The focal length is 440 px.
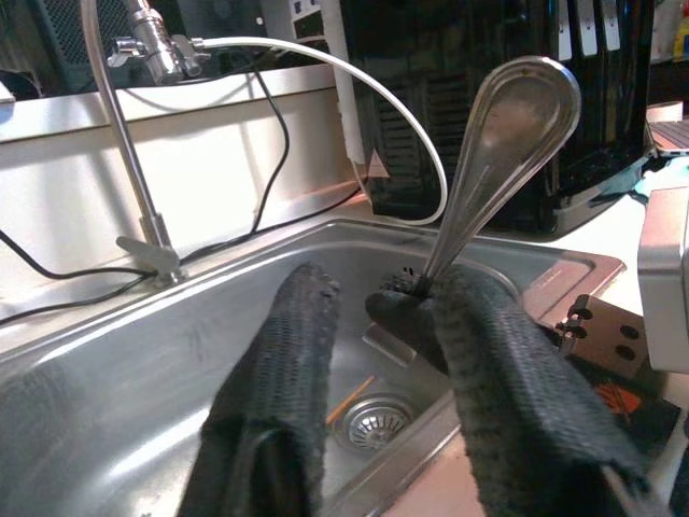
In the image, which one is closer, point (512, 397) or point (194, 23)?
point (512, 397)

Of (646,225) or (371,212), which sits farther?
(371,212)

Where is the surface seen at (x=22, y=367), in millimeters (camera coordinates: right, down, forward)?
(-312, 100, 410)

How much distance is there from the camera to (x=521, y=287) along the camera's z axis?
404 millimetres

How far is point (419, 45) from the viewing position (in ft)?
1.639

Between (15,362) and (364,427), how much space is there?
37.6cm

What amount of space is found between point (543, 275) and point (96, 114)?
0.508 metres

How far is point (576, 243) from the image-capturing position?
0.464m

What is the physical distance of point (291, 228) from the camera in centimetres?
67.3

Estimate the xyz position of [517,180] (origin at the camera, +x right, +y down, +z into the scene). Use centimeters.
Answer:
(6.6, -3.2, 16.7)

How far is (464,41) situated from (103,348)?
510 mm

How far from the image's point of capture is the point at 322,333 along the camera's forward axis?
3.05 inches

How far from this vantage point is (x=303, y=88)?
657mm

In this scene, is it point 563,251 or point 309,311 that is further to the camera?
point 563,251

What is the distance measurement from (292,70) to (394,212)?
260 mm

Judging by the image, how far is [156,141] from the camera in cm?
54.9

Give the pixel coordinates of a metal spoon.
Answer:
[507,145]

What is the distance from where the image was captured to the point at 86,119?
0.474 m
